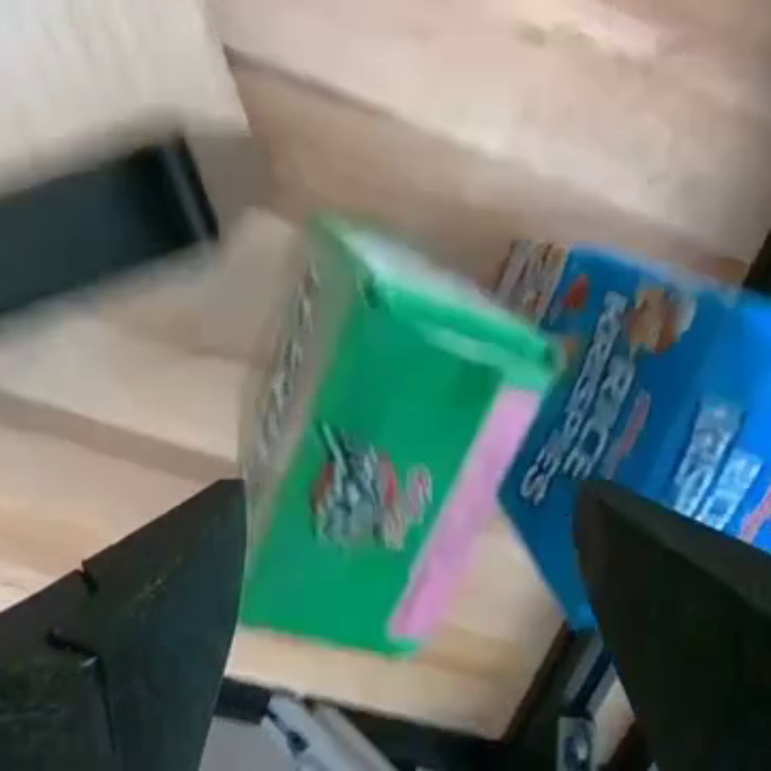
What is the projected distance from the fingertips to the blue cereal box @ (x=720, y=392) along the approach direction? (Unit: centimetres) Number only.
2.4
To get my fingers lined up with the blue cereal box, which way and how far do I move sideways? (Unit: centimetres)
right: 5.8
